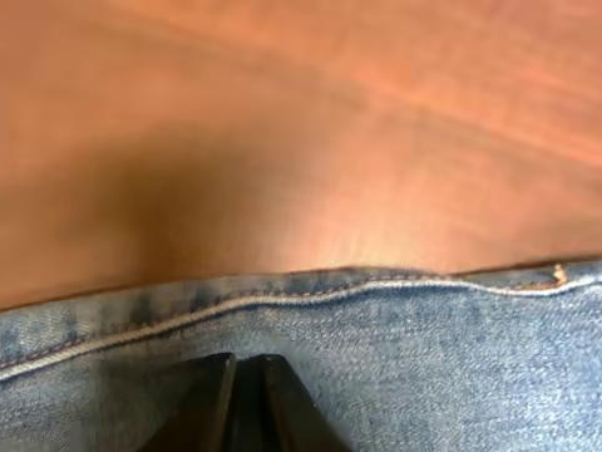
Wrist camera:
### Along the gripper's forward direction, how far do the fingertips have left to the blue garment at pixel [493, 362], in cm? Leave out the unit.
0.5

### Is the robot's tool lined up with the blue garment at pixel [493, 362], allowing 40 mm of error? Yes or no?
No.

